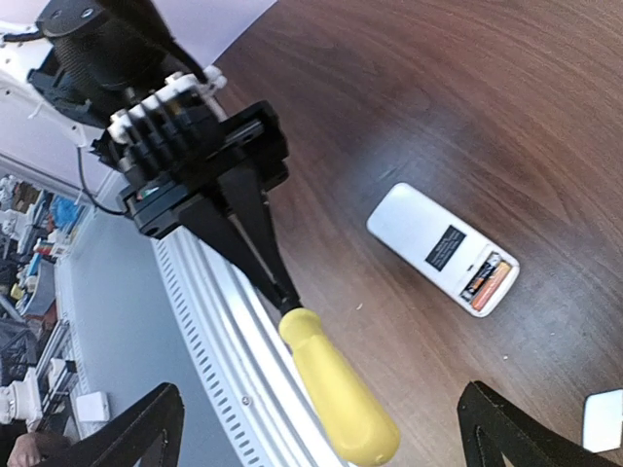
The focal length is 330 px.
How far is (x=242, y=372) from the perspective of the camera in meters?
0.33

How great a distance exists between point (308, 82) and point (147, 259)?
36.2cm

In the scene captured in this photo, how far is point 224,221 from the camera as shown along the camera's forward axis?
16.3 cm

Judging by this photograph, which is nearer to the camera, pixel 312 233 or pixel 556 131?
pixel 556 131

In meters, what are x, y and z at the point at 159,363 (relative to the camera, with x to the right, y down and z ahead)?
(-0.220, 0.185, 0.403)

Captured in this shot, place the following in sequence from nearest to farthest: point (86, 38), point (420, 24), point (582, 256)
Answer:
point (86, 38)
point (582, 256)
point (420, 24)

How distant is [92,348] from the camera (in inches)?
20.19

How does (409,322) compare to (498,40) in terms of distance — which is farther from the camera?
(498,40)

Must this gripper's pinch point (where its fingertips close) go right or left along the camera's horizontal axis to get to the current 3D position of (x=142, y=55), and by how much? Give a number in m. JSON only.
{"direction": "left", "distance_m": 0.098}

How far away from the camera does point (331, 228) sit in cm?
33.1

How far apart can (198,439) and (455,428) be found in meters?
0.30

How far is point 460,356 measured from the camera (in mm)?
235

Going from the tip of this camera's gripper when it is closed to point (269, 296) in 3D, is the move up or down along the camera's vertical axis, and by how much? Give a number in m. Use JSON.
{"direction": "up", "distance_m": 0.020}

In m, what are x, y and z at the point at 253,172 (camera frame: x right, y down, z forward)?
(-0.031, -0.029, 0.162)

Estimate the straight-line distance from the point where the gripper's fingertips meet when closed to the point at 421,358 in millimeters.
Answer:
187

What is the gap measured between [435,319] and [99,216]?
2.325 feet

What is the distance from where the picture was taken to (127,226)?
0.55 metres

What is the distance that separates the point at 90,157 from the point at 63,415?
0.82m

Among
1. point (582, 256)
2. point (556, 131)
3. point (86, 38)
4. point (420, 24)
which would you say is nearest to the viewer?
point (86, 38)

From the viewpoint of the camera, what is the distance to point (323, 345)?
4.32 inches

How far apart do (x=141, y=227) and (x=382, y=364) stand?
0.714 ft

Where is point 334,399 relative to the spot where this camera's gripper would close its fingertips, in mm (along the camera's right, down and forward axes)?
(3, -7, -7)

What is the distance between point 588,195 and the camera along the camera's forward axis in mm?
213

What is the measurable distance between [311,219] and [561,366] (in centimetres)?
27.4

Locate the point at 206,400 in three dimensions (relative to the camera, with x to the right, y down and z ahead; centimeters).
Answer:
(-13.0, 20.1, 34.3)

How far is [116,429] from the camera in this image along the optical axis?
6.1cm

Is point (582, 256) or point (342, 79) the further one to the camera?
point (342, 79)
